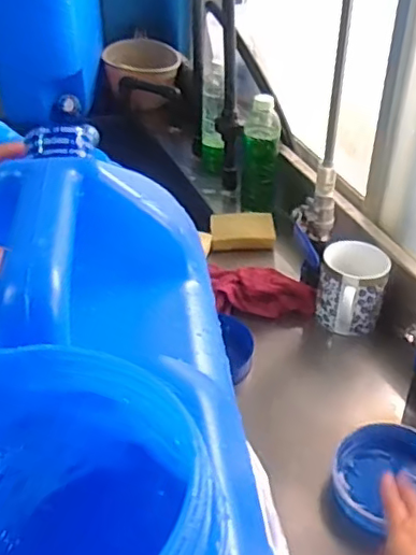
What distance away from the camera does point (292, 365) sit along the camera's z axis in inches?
33.95

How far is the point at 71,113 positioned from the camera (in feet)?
4.38

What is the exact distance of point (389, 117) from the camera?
35.90 inches

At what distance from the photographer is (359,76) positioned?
1.05 metres

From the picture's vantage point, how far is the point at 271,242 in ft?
3.27

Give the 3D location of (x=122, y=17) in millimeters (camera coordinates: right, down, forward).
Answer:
(-191, -588, 1456)

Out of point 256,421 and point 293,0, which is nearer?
point 256,421

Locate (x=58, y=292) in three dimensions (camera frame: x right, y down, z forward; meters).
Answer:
(-0.059, 0.005, 0.268)

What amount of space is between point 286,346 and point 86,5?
83.6 centimetres

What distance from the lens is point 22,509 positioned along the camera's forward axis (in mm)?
215

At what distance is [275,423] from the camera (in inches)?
29.20

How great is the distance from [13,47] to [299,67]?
0.60m

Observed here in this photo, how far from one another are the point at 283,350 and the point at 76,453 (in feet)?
2.20

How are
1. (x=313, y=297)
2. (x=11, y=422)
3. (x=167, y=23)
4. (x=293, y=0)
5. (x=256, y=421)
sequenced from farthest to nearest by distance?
(x=167, y=23)
(x=293, y=0)
(x=313, y=297)
(x=256, y=421)
(x=11, y=422)

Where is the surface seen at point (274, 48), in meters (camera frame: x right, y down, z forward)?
(0.152, -0.520, 1.424)

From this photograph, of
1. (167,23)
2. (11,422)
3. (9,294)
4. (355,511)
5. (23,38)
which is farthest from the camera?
(167,23)

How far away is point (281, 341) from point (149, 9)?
97.7 cm

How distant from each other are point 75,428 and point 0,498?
3.3cm

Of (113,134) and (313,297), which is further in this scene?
(113,134)

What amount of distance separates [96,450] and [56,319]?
0.184 ft

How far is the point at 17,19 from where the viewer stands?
124.4 cm

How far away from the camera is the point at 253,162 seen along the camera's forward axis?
3.373 feet

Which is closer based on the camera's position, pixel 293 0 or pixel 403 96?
pixel 403 96
